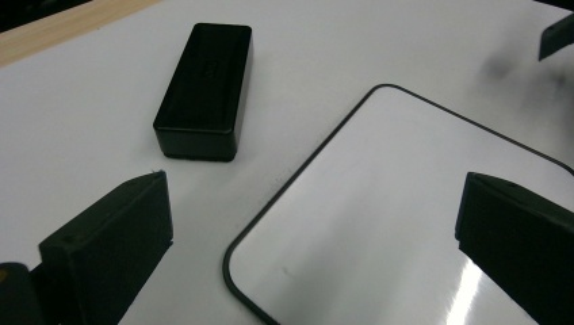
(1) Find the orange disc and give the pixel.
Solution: I'd need a view that shows the orange disc, and this one doesn't.
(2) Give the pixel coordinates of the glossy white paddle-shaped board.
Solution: (412, 209)
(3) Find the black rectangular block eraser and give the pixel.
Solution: (203, 87)
